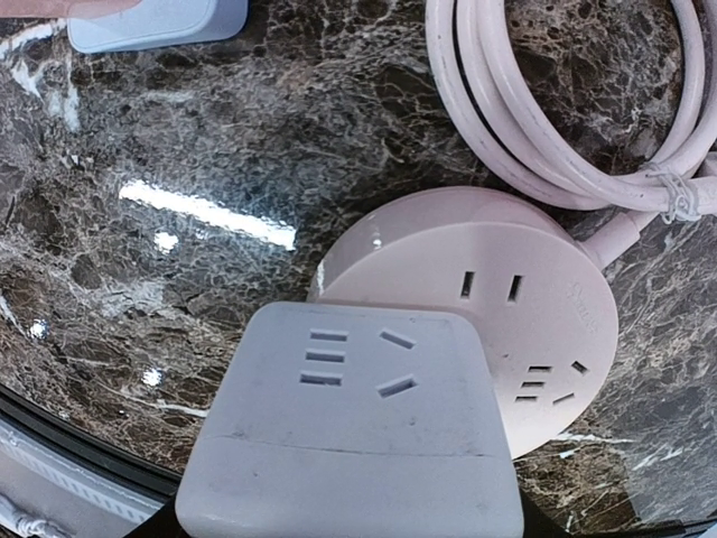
- The round pink socket disc at (527, 303) or the pale grey square plug block at (353, 432), which one's closer?
- The pale grey square plug block.
- Which is nearer to us in this shot, pixel (243, 409) or pixel (452, 296)?
- Pixel (243, 409).
- Estimate how far the pale grey square plug block at (353, 432) lies from the round pink socket disc at (527, 303) in the physical scene. (Unit: cm)
- About 5.7 cm.
- Does pixel (328, 85) appear closer to the camera than pixel (101, 22) in this picture?
- Nope.
- Tell me which of pixel (257, 392) and pixel (154, 159) is more distant from the lens.
- Pixel (154, 159).
- how far between pixel (154, 159) and pixel (243, 409)
(Unit: cm)
- About 8.8 cm.
- Work out how far pixel (624, 36) is from the camera's viewpoint. (Unit: cm)
- About 8.0 cm.
